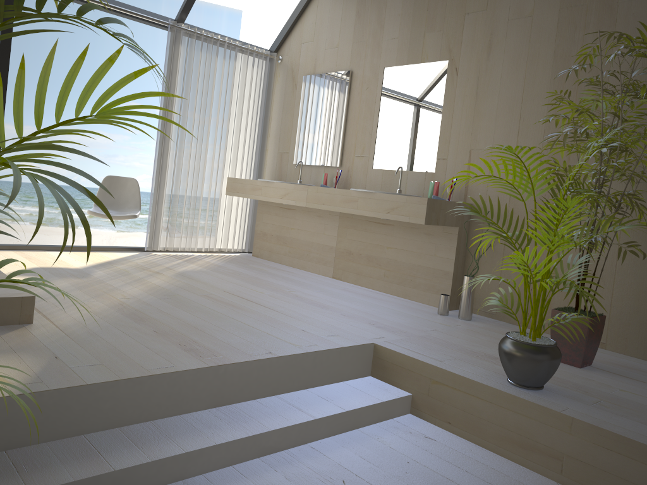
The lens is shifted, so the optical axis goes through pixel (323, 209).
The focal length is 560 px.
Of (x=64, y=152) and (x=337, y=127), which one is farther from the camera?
(x=64, y=152)

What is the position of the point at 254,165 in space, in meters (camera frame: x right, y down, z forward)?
(-0.71, -0.44, 5.74)

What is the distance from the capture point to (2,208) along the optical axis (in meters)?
13.4

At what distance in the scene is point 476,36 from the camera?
4.10m

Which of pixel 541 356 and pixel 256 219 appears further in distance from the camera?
pixel 256 219

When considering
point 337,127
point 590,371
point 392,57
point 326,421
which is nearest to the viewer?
point 326,421

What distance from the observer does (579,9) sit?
3.56 m

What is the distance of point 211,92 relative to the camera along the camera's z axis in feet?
17.5

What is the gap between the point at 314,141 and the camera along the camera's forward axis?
5309mm

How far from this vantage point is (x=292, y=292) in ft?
13.0

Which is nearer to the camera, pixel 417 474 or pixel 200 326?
pixel 417 474

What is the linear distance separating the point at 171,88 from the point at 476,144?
276 cm

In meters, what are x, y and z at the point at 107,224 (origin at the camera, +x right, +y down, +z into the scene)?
(-5.65, 0.41, 14.61)

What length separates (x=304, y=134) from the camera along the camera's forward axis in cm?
542

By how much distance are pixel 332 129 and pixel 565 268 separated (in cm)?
244

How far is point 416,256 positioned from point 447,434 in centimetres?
186

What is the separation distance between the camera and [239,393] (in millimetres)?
2306

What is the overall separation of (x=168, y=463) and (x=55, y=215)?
45.0ft

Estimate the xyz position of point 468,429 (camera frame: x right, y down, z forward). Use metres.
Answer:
(0.63, 0.96, 2.42)

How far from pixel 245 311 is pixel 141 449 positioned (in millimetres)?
1428

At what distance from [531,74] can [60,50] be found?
42.8ft

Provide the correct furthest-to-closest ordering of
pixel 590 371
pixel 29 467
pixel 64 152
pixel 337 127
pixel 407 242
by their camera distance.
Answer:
pixel 64 152 → pixel 337 127 → pixel 407 242 → pixel 590 371 → pixel 29 467

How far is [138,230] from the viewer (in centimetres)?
1497
